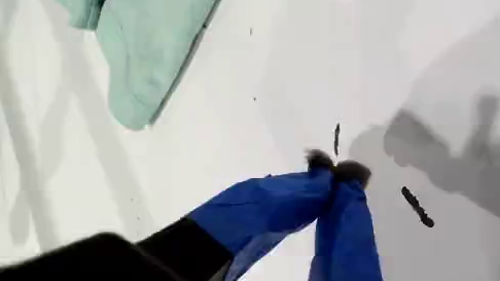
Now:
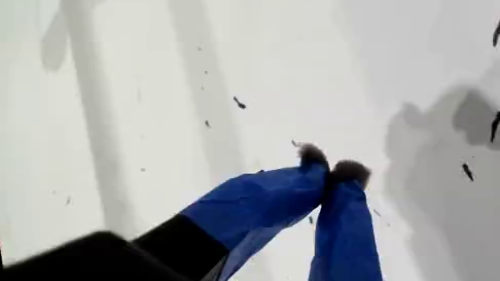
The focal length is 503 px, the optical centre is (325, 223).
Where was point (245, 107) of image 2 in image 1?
hidden
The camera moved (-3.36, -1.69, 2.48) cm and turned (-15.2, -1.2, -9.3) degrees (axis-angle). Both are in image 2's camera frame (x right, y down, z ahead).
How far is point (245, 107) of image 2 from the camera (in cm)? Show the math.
In image 1: hidden, so can't triangulate
Depth by eye ~ 26.3 cm
